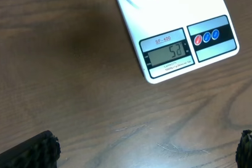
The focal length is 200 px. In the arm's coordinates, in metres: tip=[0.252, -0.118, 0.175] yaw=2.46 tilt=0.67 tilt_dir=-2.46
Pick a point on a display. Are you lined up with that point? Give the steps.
Display: pixel (166, 53)
Going straight down, the gripper lands at: (128, 125)
Offset right in the picture ≈ 0.049 m
Offset up in the picture ≈ 0.097 m
Picture right, in the arm's axes = (cos(yaw), sin(yaw)) = (cos(2.46), sin(2.46)) = (-0.777, 0.630)
Picture up, in the arm's axes = (-sin(yaw), cos(yaw)) = (-0.630, -0.777)
Move = offset right × picture right + offset up × picture up = 0.049 × (-0.777, 0.630) + 0.097 × (-0.630, -0.777) = (-0.099, -0.044) m
Target = tip + move = (0.252, -0.118) + (-0.099, -0.044) = (0.153, -0.162) m
Distance to move = √((-0.099)² + (-0.044)²) = 0.108 m
Lined up (within 0.02 m)? 0.108 ≥ 0.02, so no
